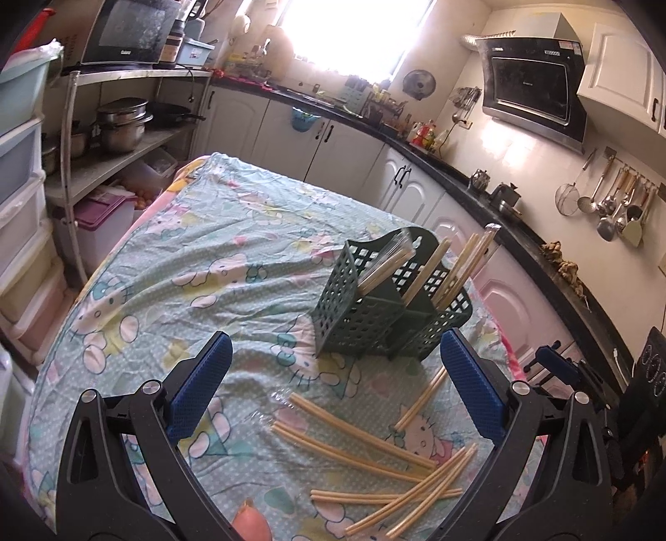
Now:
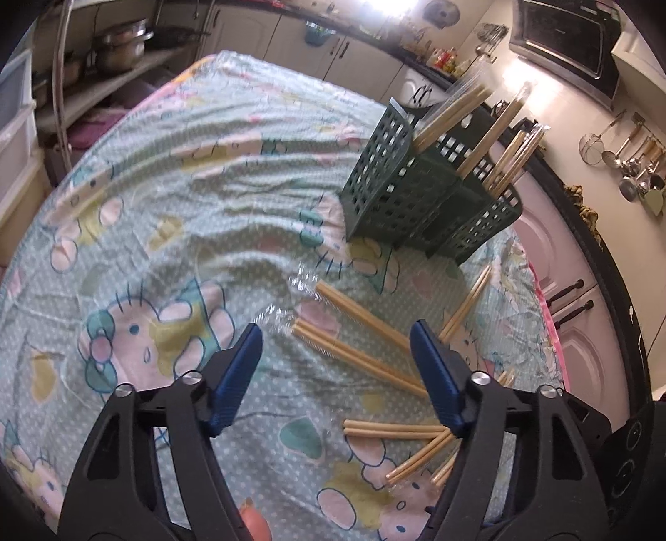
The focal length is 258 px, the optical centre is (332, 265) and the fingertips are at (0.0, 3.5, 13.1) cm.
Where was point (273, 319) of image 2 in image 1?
[258, 421]
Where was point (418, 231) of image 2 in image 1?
[378, 342]
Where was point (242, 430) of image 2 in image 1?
[236, 493]
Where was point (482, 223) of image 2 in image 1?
[434, 329]
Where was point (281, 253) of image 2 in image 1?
[262, 372]
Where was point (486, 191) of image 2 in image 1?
[434, 305]
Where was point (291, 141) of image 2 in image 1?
[272, 264]
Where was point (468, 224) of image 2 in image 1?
[421, 332]
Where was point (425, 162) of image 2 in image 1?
[370, 300]
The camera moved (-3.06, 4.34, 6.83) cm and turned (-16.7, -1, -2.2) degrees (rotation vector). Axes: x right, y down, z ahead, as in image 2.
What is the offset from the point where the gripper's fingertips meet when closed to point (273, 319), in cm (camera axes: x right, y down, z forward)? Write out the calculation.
In image 1: (258, 421)
Lens distortion: too large to triangulate
Depth by eye ≈ 17.0 cm
Right of the camera ≈ -4.0 cm
Down from the camera ≈ 3.7 cm
From the fingertips = (right, down, depth) - fingertips = (-4.0, 3.7, 17.0) - (0.0, 3.5, 13.1) = (-4.0, 0.2, 3.9) cm
Between the fingers? no
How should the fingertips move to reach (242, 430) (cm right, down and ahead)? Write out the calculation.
In image 1: (236, 493)
Lens distortion: too large to triangulate
Depth by eye ≈ 12.2 cm
Right of the camera ≈ -5.3 cm
Down from the camera ≈ 9.8 cm
From the fingertips = (right, down, depth) - fingertips = (-5.3, 9.8, 12.2) - (0.0, 3.5, 13.1) = (-5.3, 6.3, -0.9) cm
Between the fingers? no
